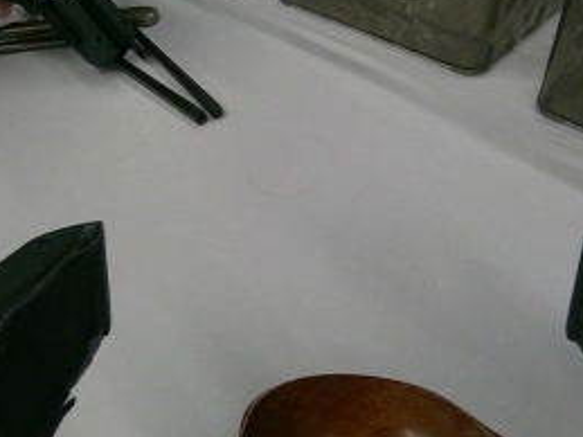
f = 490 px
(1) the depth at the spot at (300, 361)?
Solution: approx. 0.157 meters
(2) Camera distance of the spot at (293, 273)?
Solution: approx. 0.178 meters
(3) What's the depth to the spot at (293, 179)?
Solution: approx. 0.208 meters
